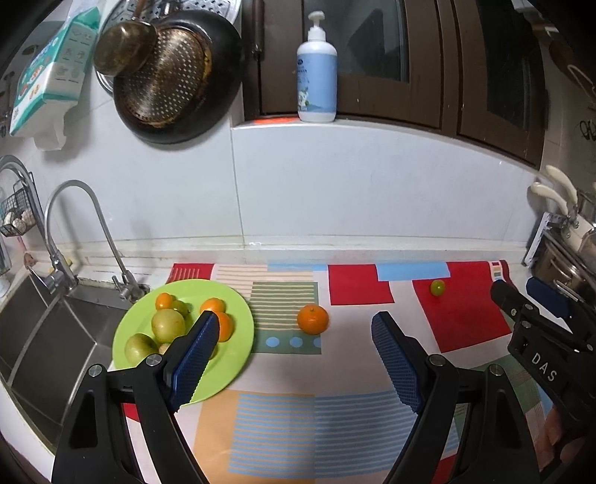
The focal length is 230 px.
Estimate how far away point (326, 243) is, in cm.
39.5
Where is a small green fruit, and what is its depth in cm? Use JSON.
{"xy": [438, 287], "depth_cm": 33.0}
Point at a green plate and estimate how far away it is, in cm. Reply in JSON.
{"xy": [231, 357], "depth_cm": 24.9}
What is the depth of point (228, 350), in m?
0.260
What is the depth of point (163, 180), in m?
0.333
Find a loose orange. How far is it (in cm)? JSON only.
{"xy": [313, 318], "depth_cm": 28.4}
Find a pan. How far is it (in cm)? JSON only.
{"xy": [175, 78], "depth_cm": 20.3}
